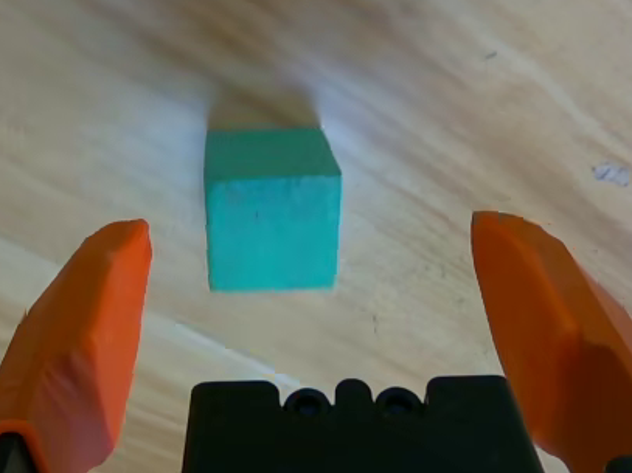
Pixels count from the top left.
[INFO] the spot at (592, 16) camera depth: 20.7 cm
[INFO] true distance the spot at (404, 331) to the spot at (601, 152): 10.4 cm
[INFO] the spot at (629, 70) depth from viewpoint: 21.8 cm
